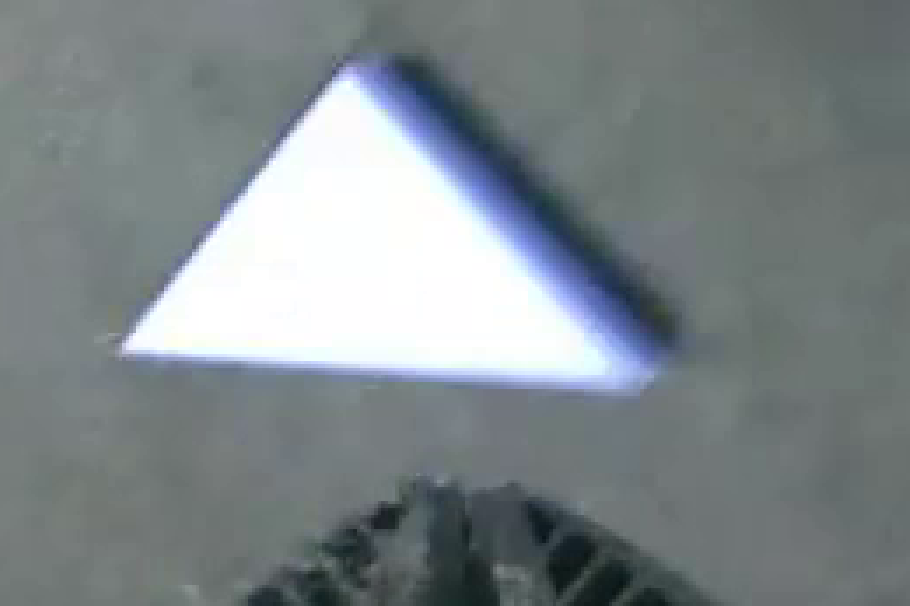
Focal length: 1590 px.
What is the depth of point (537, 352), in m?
0.19
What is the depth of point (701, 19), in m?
0.18
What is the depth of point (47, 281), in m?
0.22
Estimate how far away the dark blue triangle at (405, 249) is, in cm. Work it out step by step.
Physical span: about 3.8 cm
Endpoints: (396, 377), (419, 70)
Apparent span = sqrt((419 - 396)^2 + (377 - 70)^2) = 308 px
Depth = focal length * physical span / apparent span = 1590 * 3.8 / 308 = 19.6 cm
